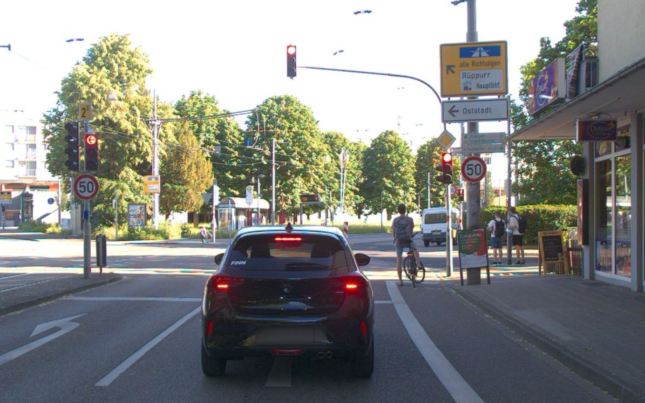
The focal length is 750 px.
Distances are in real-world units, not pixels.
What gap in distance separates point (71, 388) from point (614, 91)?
9028 millimetres

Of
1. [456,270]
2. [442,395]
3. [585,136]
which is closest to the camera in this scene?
[442,395]

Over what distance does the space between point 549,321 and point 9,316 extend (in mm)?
8015

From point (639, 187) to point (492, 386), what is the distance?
816 cm

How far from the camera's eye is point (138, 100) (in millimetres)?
60476

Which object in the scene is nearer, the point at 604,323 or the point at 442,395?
the point at 442,395

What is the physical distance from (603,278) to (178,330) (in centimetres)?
1002

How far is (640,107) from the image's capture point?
1350 cm

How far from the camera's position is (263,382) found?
6918 millimetres

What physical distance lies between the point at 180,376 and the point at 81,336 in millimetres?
3068

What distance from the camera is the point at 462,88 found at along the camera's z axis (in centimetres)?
1764

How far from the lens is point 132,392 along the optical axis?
21.8ft

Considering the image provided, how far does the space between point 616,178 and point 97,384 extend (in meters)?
11.9

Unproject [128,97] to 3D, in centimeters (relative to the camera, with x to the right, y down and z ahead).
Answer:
(-1557, -795, 6036)

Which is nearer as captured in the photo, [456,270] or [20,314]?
[20,314]

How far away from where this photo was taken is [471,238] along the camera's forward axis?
38.4m

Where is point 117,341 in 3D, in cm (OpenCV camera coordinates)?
(-257, 167, 937)

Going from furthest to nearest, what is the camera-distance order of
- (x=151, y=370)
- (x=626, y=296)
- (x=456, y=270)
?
(x=456, y=270) > (x=626, y=296) > (x=151, y=370)

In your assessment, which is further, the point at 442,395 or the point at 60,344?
the point at 60,344

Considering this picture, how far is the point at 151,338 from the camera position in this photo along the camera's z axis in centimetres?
952

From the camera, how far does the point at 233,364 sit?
772 centimetres

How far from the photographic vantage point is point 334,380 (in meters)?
6.99

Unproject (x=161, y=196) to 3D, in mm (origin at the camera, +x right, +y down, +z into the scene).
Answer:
(-13769, -430, 64233)
